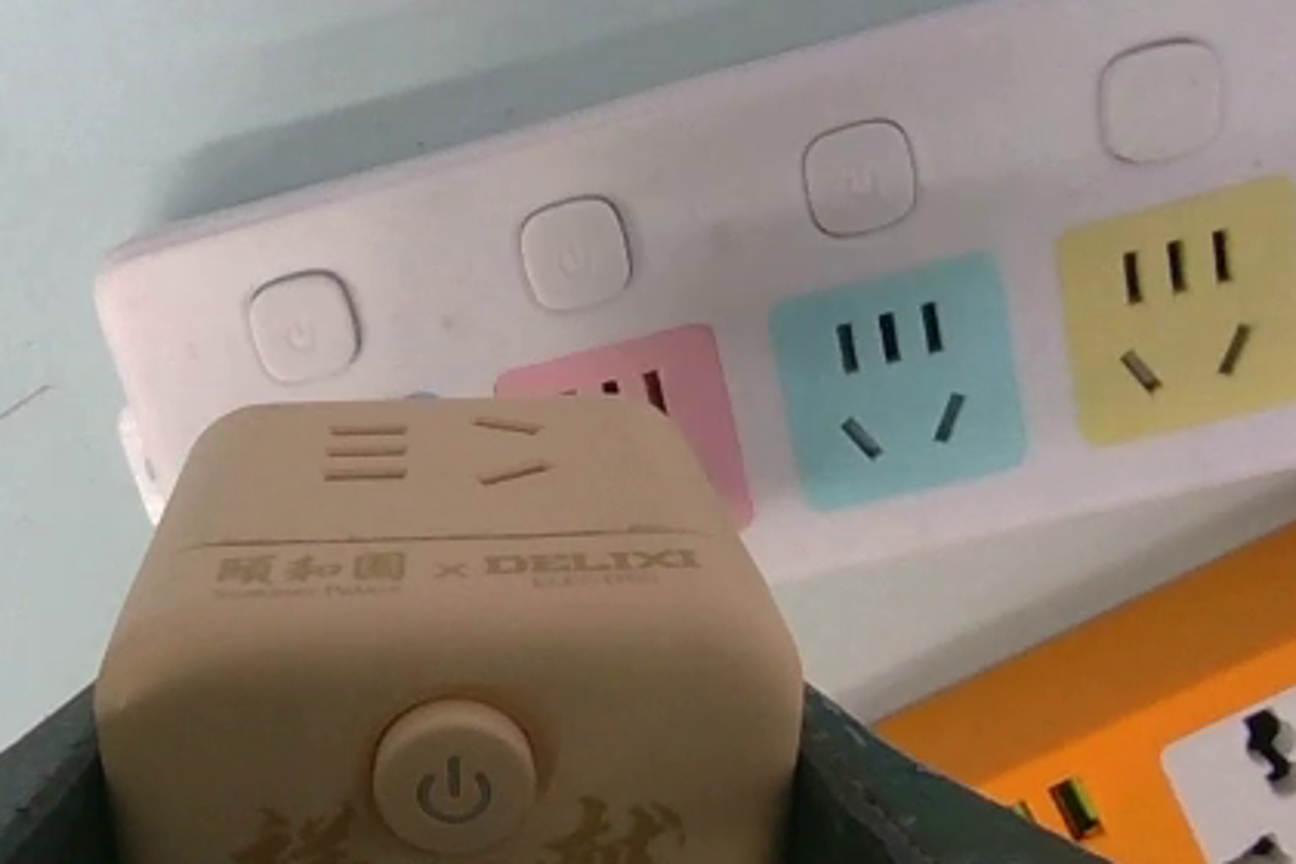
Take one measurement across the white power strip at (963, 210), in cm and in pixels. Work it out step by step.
True size ≈ 7.6 cm
Opposite edges: (912, 23), (1048, 517)
Size in pixels = √((1048 − 912)² + (517 − 23)²) = 512 px
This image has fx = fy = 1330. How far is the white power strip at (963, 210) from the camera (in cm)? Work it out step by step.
Distance from the camera = focal length × true size / size in pixels = 1330 × 7.6 / 512 = 19.7 cm
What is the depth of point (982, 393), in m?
0.198
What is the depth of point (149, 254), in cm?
19.9
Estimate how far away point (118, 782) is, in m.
0.104
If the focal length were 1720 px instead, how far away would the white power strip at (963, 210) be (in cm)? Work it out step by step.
Distance from the camera = focal length × true size / size in pixels = 1720 × 7.6 / 512 = 25.5 cm
